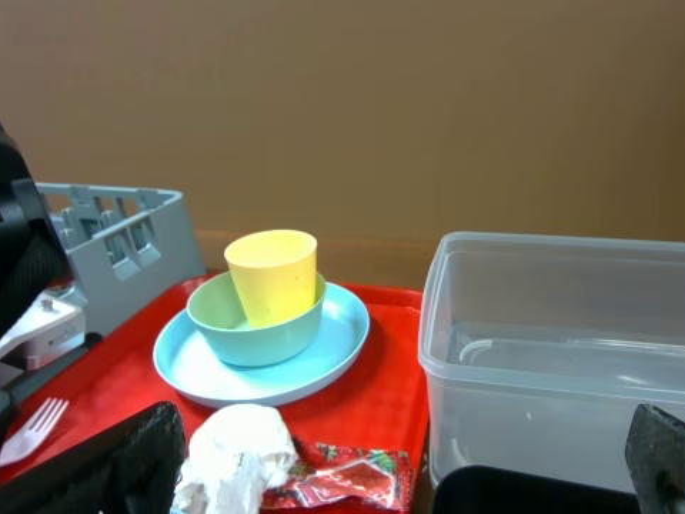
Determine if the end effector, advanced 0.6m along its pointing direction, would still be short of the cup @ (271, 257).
no
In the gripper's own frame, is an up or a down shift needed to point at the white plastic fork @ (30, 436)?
down
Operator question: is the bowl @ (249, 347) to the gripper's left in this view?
yes
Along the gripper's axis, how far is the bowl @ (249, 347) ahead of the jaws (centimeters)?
22.7cm
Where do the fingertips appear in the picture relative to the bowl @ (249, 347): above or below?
below
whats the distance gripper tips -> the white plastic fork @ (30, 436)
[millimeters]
357mm
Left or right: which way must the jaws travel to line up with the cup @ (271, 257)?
left
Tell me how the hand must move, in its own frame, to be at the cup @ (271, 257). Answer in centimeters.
11.5cm to the left, 9.3cm down, 28.2cm forward
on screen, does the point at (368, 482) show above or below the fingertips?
below
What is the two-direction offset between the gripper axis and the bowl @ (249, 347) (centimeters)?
12.4cm to the left, 14.5cm down
